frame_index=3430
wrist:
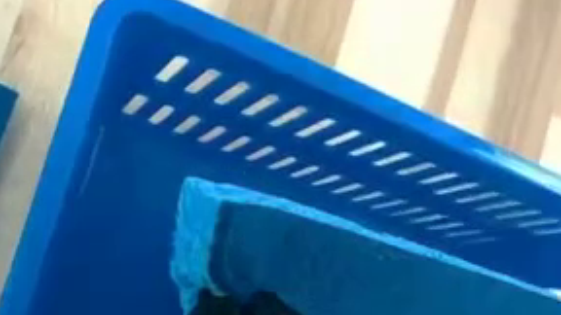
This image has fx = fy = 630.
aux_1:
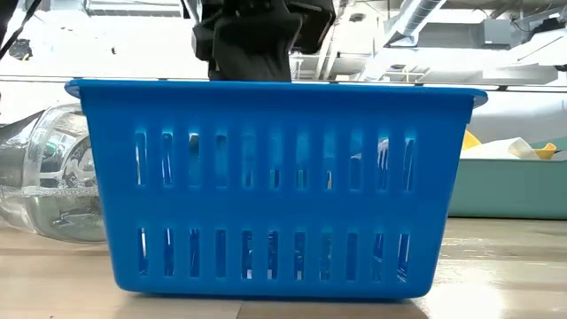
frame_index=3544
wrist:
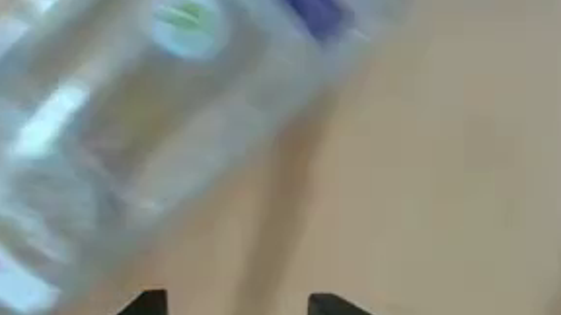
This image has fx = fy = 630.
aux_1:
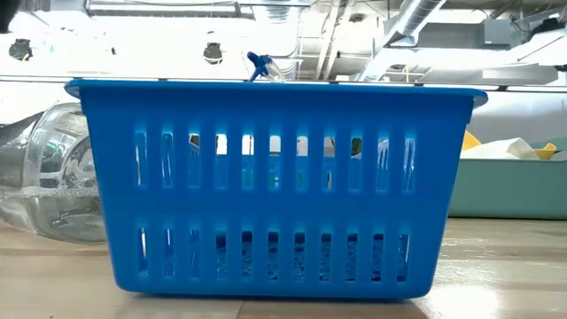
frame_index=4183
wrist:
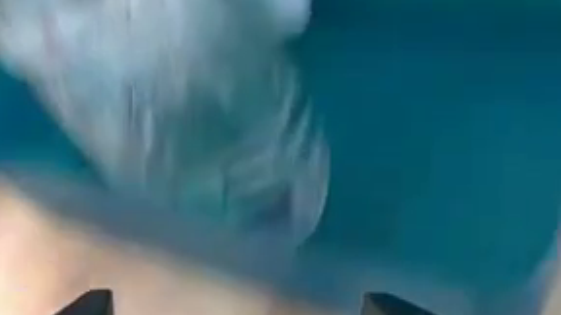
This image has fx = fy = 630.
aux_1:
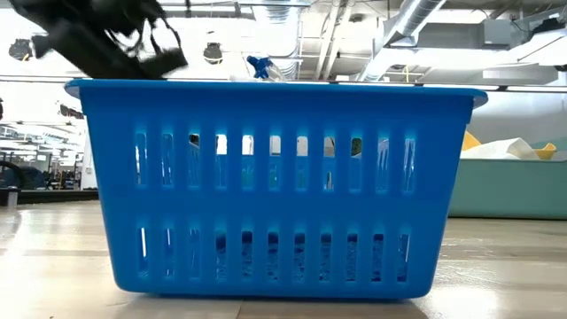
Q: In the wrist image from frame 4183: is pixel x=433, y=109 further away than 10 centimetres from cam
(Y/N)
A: Y
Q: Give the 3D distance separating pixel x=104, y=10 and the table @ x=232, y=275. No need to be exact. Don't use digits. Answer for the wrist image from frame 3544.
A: twelve centimetres
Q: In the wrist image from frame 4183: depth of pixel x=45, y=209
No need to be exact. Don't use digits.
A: thirty-one centimetres
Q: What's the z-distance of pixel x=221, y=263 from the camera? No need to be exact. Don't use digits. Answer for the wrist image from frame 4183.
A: twenty-five centimetres
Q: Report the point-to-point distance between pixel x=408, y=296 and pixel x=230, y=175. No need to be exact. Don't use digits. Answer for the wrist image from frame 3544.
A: nine centimetres
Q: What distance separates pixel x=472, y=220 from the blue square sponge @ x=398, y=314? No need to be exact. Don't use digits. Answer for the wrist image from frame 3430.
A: seven centimetres
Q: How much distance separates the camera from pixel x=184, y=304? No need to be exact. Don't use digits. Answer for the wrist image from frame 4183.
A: twenty-six centimetres
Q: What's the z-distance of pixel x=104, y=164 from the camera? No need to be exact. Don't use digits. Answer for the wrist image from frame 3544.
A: sixteen centimetres
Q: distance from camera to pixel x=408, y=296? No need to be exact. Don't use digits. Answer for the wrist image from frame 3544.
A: twenty-six centimetres
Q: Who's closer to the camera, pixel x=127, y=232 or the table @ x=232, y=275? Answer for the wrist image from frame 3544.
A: pixel x=127, y=232
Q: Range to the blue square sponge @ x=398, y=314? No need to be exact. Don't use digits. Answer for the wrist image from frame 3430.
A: twelve centimetres
